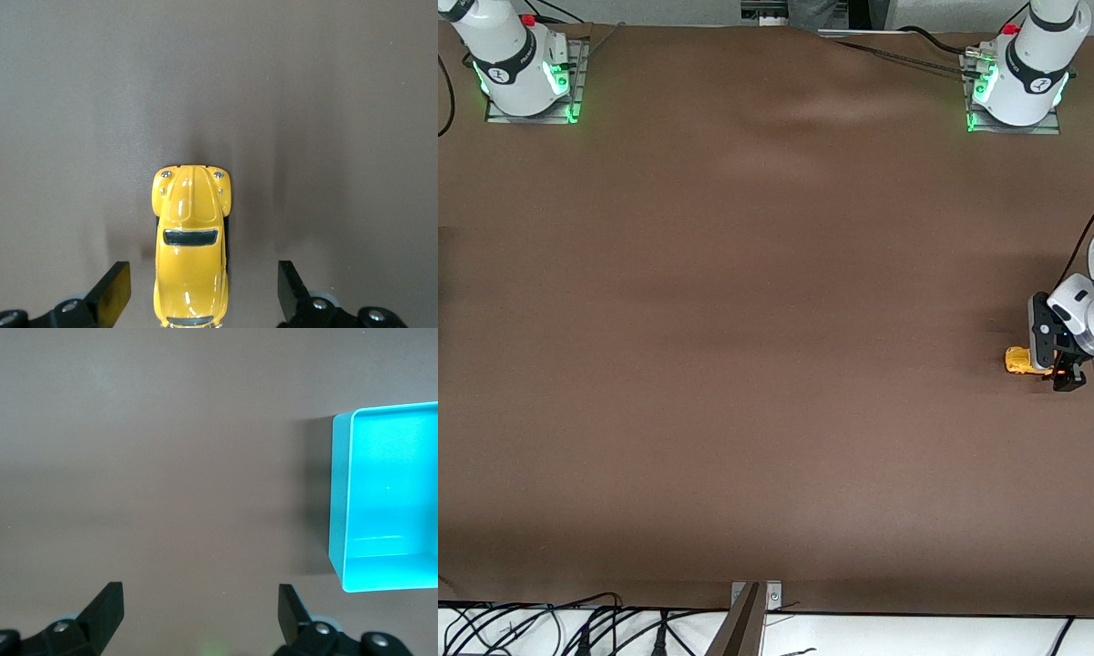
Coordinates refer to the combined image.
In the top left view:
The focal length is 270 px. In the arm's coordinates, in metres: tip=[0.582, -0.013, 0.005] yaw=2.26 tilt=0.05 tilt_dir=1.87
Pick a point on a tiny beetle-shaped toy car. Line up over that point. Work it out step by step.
Tiny beetle-shaped toy car: at (191, 250)
Going straight down, the gripper lands at: (204, 267)
Gap right in the picture ≈ -0.007 m
Gap up in the picture ≈ 0.017 m
Picture right, in the arm's axes = (cos(yaw), sin(yaw)) = (cos(2.26), sin(2.26)) = (-0.636, 0.772)
Picture up, in the arm's axes = (-sin(yaw), cos(yaw)) = (-0.772, -0.636)
Move = gap right × picture right + gap up × picture up = -0.007 × (-0.636, 0.772) + 0.017 × (-0.772, -0.636) = (-0.009, -0.016) m
Target = tip + move = (0.582, -0.013) + (-0.009, -0.016) = (0.573, -0.029) m
Length of the move = √((-0.009)² + (-0.016)²) = 0.018 m
Lined up already (within 0.02 m)? 0.018 < 0.02, so yes
